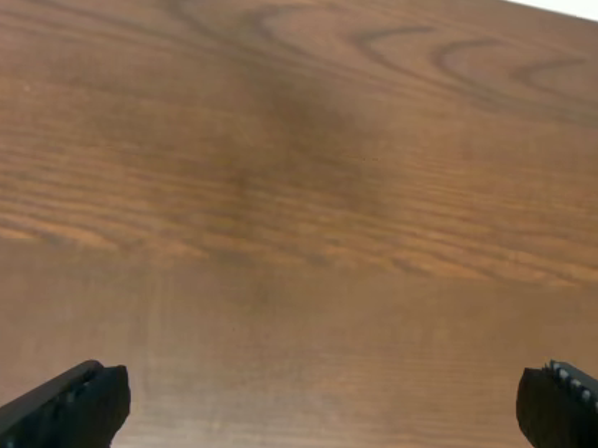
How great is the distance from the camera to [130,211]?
0.406 meters

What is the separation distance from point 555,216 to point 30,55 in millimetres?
536

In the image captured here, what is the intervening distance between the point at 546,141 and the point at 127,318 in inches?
18.38

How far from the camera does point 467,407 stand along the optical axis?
1.345 ft

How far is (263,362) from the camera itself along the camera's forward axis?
391 mm

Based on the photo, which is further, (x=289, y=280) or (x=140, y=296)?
(x=289, y=280)

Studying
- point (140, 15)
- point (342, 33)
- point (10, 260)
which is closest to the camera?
point (10, 260)

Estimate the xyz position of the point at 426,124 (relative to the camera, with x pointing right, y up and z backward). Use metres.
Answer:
(0.134, 0.105, -0.485)

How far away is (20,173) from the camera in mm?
399

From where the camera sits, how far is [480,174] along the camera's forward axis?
480mm

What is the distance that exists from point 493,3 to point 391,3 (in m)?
0.136

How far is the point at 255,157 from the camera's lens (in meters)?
0.440

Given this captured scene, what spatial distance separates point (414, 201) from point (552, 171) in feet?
0.571

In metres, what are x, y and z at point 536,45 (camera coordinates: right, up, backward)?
(0.288, 0.217, -0.545)

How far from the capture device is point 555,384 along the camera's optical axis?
3.40 inches

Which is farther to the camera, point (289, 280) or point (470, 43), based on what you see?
point (470, 43)

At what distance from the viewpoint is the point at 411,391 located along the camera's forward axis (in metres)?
0.405

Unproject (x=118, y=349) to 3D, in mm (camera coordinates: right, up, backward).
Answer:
(-141, -99, -375)

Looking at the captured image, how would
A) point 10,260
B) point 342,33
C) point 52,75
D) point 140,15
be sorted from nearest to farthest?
1. point 10,260
2. point 52,75
3. point 140,15
4. point 342,33

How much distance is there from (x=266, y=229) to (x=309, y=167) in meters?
0.075

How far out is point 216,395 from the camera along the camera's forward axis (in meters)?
0.378

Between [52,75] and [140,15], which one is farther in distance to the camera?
[140,15]

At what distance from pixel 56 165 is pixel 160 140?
0.087 m
